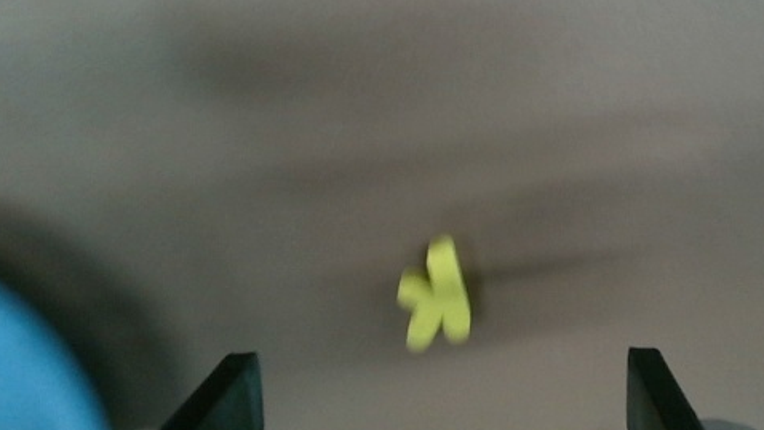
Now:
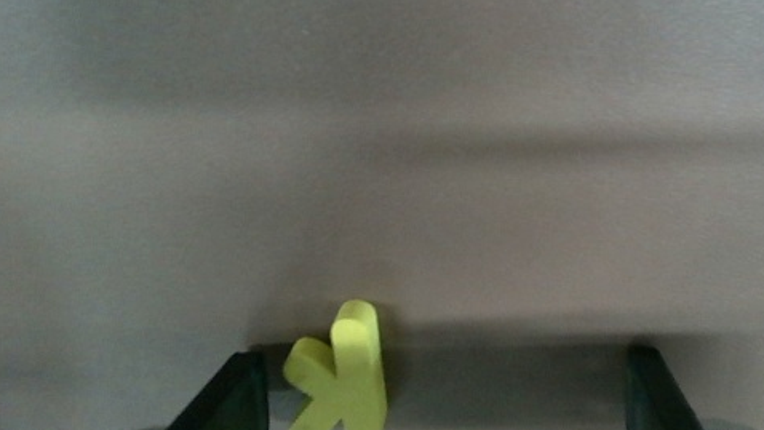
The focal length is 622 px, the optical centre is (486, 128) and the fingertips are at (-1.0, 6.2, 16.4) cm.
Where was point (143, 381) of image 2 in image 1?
[297, 313]
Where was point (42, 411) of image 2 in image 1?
[229, 345]
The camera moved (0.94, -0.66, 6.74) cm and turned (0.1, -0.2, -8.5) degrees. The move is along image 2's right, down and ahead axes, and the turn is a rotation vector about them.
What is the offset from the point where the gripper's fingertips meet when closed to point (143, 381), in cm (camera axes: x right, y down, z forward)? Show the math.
In image 1: (297, 313)
Lens distortion: small
With the camera's turn undone = (297, 313) rotated by (-0.1, 0.2, 8.5) degrees = (274, 284)
Disparity in x = 274 - 143 = 131 px
Pixels from centre = 274 - 486 = -212 px
Depth = (focal length * move right - pixels from centre * move ahead) / disparity = (622 * 0.94 - (-212) * 6.74) / 131 = (584.68 - (-1428.88)) / 131 = 2013.56 / 131 = 15.4 cm
Right of the camera = (x - centre x) * depth / focal length = (143 - 486) * 15.4 / 622 = -8.5 cm
Down from the camera = (y - centre y) * depth / focal length = (381 - 128) * 15.4 / 622 = 6.3 cm
Offset = (right, down, depth) - fingertips = (-8.5, 6.3, 15.4) - (-1.0, 6.2, 16.4) = (-7.5, 0.1, -1.0) cm
Between the fingers? no
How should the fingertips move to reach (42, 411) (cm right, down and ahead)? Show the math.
In image 1: (229, 345)
Lens distortion: small
With the camera's turn undone = (229, 345) rotated by (-0.1, 0.2, 8.5) degrees = (202, 306)
Disparity in x = 202 - 42 = 160 px
Pixels from centre = 202 - 486 = -284 px
Depth = (focal length * move right - pixels from centre * move ahead) / disparity = (622 * 0.94 - (-284) * 6.74) / 160 = (584.68 - (-1914.16)) / 160 = 2498.84 / 160 = 15.6 cm
Right of the camera: about -11.3 cm
Down from the camera: about 7.2 cm
Offset = (right, down, depth) - fingertips = (-11.3, 7.2, 15.6) - (-1.0, 6.2, 16.4) = (-10.3, 1.0, -0.8) cm
Between the fingers? no
